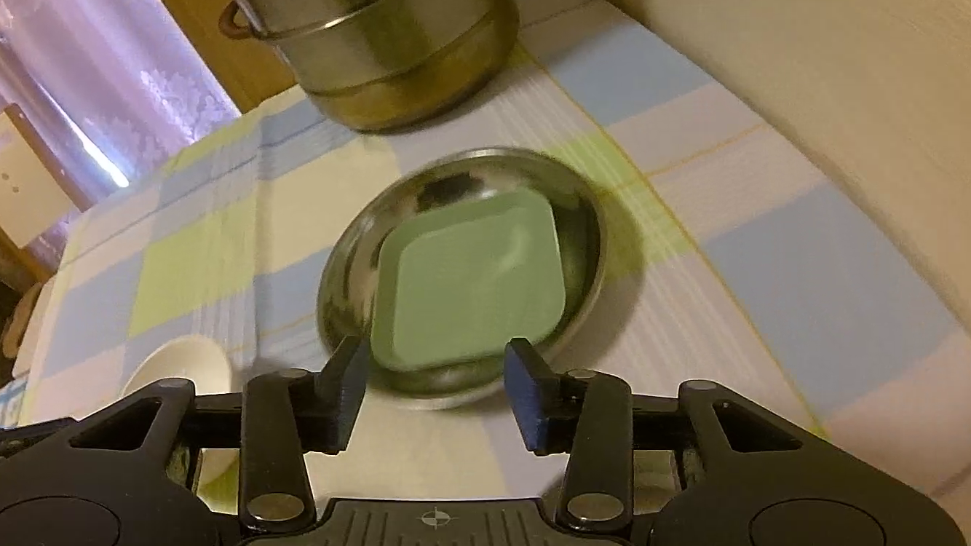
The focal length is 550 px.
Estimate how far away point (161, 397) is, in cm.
8.1
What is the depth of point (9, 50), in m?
1.272
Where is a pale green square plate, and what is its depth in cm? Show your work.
Location: (470, 276)
Opposite edges: (374, 298), (561, 261)
Size in the image = √((561 − 374)² + (298 − 261)²) = 191 px
Actual size ≈ 14.2 cm
Distance from the camera = focal length × actual size ÷ size in the image = 550 × 14.2 ÷ 191 = 40.9 cm
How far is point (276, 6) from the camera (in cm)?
46.6
